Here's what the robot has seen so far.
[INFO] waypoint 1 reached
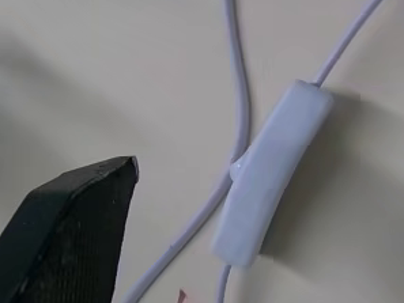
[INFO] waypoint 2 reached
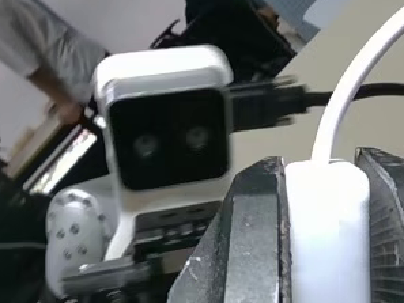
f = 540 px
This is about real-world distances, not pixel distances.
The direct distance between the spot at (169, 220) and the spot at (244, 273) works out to 138 millimeters.
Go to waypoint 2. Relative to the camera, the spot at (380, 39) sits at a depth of 92 millimeters.
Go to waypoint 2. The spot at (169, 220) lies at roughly 202 millimeters from the camera.
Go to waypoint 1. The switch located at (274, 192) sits 158 millimeters from the camera.
